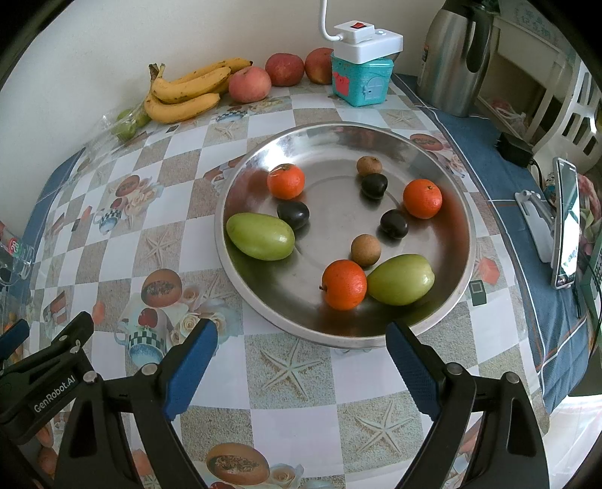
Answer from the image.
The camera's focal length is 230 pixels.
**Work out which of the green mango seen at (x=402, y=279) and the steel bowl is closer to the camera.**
The green mango is nearer the lens.

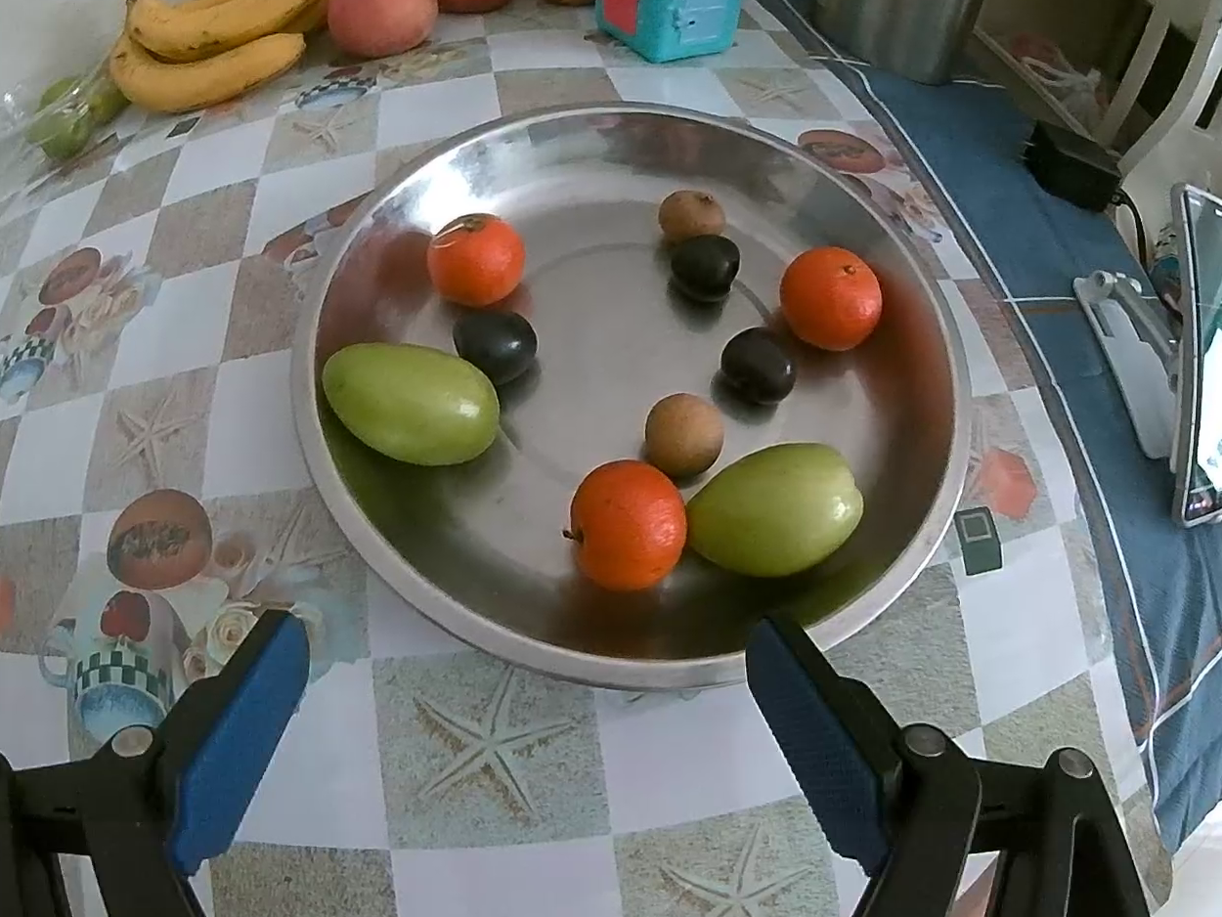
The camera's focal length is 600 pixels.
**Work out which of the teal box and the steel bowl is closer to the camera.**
The steel bowl is nearer the lens.

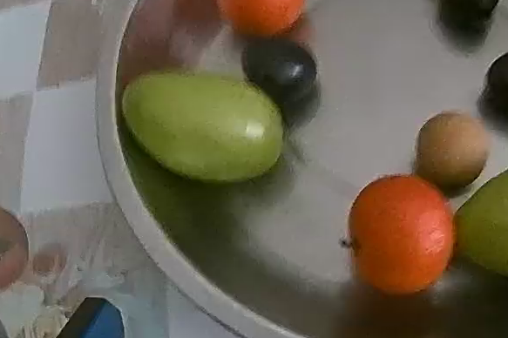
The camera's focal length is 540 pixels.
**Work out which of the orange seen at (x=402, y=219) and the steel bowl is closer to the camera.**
The orange is nearer the lens.

